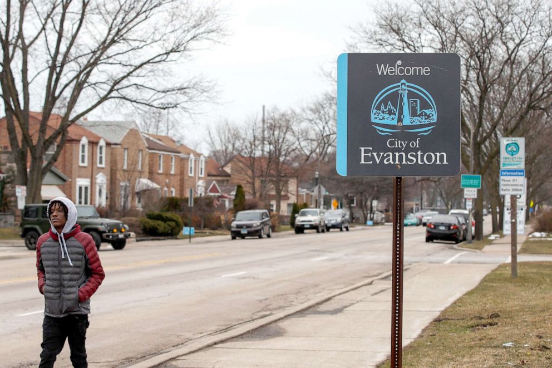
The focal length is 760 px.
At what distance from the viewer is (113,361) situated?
28.6 ft

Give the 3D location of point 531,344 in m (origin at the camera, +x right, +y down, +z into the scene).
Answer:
(2.81, 1.77, 8.30)

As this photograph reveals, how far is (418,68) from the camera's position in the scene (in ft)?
18.7

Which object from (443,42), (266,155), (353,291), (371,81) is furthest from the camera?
(266,155)

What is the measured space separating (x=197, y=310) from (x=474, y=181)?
78.5ft

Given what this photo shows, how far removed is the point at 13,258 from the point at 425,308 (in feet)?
50.6

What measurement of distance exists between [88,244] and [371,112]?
2469mm

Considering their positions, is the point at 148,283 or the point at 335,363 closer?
the point at 335,363

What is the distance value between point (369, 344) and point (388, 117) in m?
4.60

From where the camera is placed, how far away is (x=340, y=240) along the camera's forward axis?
39.7m

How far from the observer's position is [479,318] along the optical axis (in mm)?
10906

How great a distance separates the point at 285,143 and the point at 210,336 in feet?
187

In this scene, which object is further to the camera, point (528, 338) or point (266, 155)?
point (266, 155)

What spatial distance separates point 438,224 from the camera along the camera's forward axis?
131 feet

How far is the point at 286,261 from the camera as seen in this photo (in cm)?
2452

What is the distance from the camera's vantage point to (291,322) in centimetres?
1157

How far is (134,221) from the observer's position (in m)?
37.8

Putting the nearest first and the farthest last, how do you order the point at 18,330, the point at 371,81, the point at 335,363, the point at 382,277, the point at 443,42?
1. the point at 371,81
2. the point at 335,363
3. the point at 18,330
4. the point at 382,277
5. the point at 443,42

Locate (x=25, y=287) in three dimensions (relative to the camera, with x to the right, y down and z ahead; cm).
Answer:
(-509, 211, 1538)

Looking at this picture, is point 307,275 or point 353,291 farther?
point 307,275

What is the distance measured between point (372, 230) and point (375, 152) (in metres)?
55.3

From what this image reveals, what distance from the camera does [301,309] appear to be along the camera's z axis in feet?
42.5

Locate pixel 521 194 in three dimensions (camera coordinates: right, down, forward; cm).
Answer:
(536, 22, 1652)
